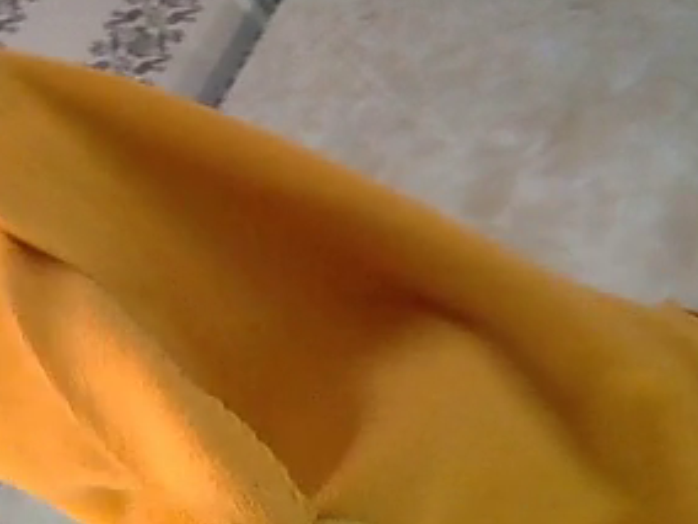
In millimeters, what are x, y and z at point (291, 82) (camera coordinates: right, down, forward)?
(-48, -147, 783)

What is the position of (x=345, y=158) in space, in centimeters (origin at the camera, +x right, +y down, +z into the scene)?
(-0.3, -7.3, 67.6)

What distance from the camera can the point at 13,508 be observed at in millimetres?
715

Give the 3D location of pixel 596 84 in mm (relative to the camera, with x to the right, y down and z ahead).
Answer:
(138, -100, 549)

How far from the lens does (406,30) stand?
0.710 meters

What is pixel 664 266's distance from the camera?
45.7 cm

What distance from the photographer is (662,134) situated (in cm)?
49.9

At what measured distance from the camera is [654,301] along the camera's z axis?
44.8 cm

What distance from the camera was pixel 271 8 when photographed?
92.4 cm

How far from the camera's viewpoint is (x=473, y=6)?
2.197ft

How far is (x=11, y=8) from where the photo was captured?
2.586 feet

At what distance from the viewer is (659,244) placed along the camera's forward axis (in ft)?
1.522
